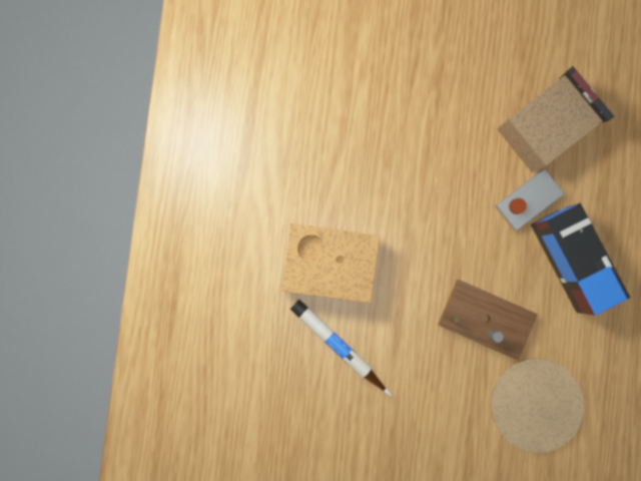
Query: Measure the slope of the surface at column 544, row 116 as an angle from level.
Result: 0°
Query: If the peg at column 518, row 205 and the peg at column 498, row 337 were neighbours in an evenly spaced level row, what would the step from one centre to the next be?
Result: 14.7cm
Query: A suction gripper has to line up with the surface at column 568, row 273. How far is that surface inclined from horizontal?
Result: 89°
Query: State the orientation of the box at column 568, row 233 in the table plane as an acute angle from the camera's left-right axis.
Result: 63°
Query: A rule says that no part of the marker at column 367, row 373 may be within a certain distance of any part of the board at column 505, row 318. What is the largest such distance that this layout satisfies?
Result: 8.8cm
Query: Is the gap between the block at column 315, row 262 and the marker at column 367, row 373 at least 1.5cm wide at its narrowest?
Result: No
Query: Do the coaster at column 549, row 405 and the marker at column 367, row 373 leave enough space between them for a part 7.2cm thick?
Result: Yes
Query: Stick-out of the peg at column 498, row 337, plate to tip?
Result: 2.2cm
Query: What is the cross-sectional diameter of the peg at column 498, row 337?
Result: 1.1cm
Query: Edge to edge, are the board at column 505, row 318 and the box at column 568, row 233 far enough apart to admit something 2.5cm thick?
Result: Yes
